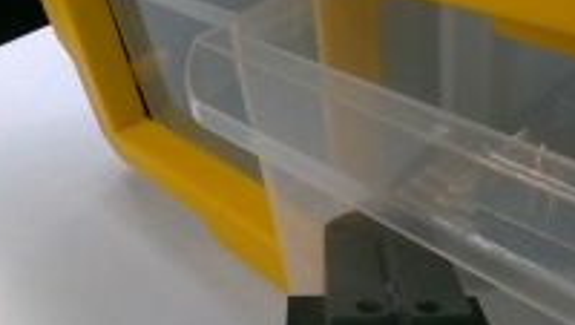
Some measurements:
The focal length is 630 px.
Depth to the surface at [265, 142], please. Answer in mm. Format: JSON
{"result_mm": 108}
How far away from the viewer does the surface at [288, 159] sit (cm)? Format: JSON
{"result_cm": 10.5}
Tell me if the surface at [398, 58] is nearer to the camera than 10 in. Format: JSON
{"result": true}
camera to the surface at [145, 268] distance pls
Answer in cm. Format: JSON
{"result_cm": 22.4}
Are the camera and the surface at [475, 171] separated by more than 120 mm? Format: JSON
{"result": false}
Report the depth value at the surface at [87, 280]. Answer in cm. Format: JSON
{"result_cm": 22.3}
